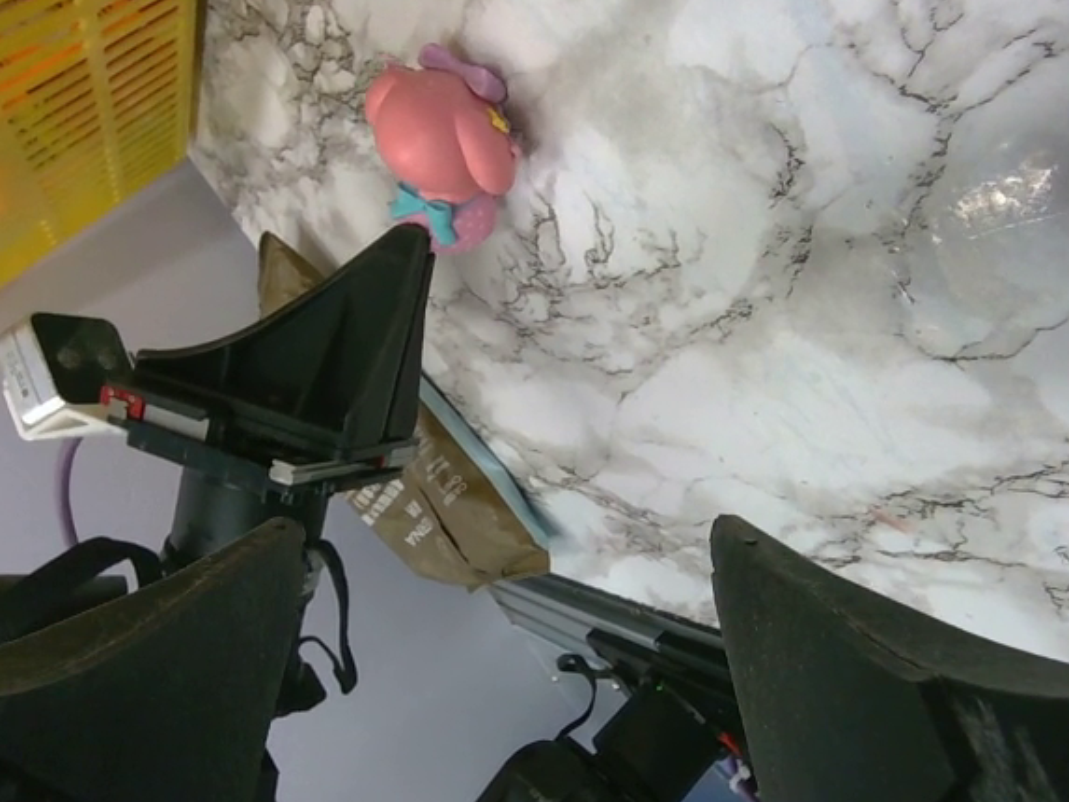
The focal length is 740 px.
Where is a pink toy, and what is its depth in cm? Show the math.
Pixel: (441, 127)
Edges: (421, 50), (474, 247)
Apparent size = √((474 - 421)² + (247 - 50)²) = 204 px
Actual size ≈ 6.7 cm
Distance from the camera = focal length · actual size / apparent size = 740 · 6.7 / 204 = 24.3 cm
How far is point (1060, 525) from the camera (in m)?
0.182
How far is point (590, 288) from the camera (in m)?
0.271
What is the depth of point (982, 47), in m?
0.131
